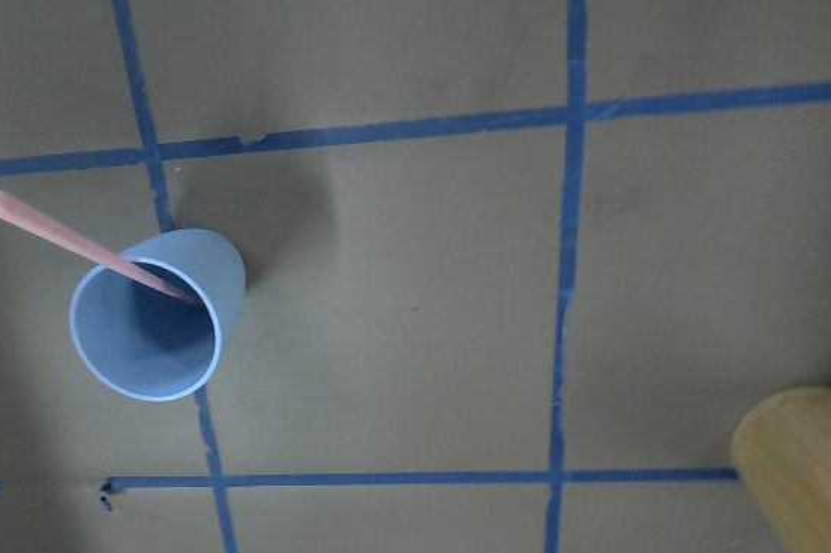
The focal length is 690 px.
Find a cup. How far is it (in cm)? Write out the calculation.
Pixel: (152, 345)
Edges: (84, 364), (243, 273)
Apparent size = √((243 - 84)² + (364 - 273)²) = 183 px
Actual size ≈ 10.5 cm
Depth = focal length × actual size / apparent size = 690 × 10.5 / 183 = 39.6 cm
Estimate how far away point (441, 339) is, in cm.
44.7
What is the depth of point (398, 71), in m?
0.379
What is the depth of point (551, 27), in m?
0.362
